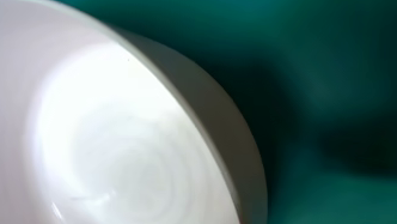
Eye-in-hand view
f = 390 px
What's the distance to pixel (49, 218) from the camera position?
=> ~6.1 in
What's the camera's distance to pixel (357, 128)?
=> ~4.3 in
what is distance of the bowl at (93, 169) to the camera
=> ~5.8 in
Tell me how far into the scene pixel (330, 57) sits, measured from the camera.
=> ~4.3 in
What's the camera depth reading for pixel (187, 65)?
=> ~4.8 in
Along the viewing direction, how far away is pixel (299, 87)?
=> ~4.5 in
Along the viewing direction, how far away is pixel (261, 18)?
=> ~4.6 in
